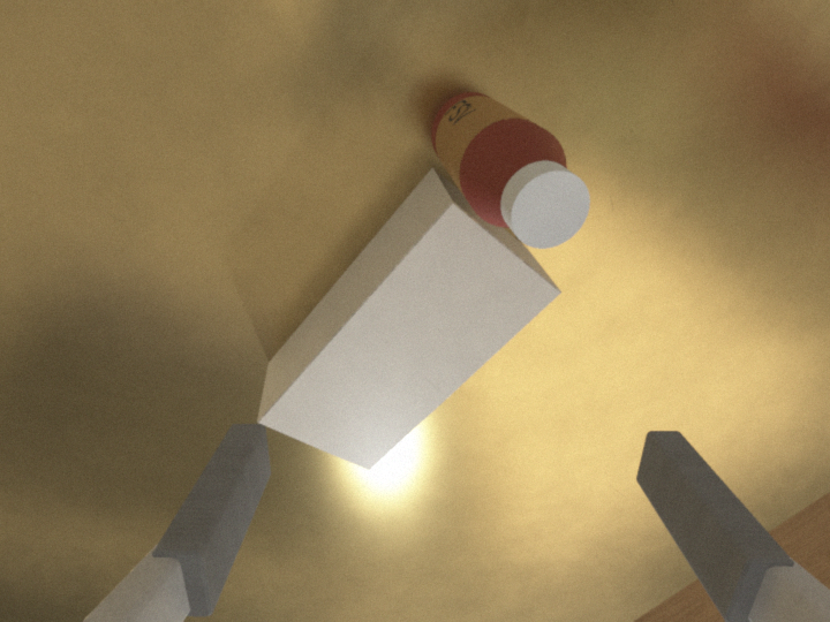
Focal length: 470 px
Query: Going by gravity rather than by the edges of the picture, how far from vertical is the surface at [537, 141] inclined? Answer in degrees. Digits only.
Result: 21
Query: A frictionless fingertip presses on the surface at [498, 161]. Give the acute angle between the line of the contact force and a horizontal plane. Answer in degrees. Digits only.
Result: 21
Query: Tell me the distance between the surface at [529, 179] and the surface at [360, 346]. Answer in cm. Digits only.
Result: 15.0
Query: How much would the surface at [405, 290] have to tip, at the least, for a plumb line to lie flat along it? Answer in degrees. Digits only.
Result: 90
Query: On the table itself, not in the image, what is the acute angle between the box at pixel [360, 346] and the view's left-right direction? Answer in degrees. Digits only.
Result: 49
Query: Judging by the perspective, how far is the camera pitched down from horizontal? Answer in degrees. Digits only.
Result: 56
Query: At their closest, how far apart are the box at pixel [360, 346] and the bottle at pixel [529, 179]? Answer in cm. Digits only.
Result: 0.6
